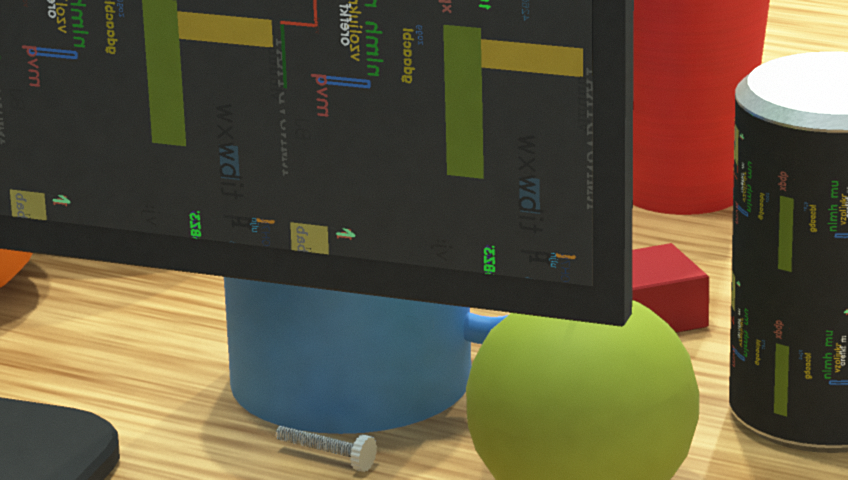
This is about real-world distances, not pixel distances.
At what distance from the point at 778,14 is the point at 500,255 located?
0.605m

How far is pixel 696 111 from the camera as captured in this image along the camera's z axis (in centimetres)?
107.0

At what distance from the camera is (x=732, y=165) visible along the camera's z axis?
1089 mm

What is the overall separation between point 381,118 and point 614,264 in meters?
0.076

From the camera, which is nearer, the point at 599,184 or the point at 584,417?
the point at 599,184

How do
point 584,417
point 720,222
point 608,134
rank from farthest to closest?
point 720,222
point 584,417
point 608,134

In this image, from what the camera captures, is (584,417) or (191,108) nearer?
(191,108)

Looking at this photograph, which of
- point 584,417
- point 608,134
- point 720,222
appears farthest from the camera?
point 720,222

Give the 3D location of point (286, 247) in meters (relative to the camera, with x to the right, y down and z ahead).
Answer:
(-0.039, 0.002, 0.768)

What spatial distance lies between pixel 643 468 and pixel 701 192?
269 millimetres

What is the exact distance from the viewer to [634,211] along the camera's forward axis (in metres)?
1.097

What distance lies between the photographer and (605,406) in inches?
32.61

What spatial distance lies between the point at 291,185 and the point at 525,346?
0.384 ft

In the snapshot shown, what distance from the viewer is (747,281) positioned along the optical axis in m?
0.893

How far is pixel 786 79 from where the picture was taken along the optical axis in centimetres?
88.4

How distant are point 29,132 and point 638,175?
0.371m

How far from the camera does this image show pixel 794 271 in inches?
34.49

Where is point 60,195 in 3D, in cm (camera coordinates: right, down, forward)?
(-10.7, -1.3, 78.7)

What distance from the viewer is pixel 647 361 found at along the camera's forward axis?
83.7cm

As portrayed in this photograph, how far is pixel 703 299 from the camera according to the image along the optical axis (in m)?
0.989

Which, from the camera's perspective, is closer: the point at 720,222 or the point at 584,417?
the point at 584,417

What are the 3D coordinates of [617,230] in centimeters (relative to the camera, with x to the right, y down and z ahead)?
(5.3, -0.3, 73.1)

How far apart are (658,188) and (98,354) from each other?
24.6 cm
